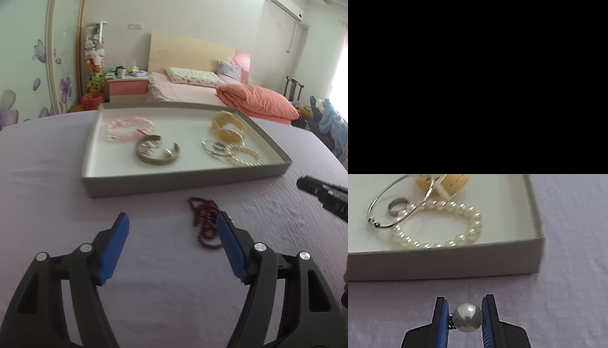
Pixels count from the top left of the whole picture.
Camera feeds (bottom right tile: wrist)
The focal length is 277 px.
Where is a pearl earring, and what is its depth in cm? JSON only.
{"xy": [467, 317], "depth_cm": 11.9}
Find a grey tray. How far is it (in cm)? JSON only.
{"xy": [377, 266], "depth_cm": 18.2}
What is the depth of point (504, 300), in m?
0.178
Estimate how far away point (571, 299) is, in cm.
17.1
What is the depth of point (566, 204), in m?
0.238
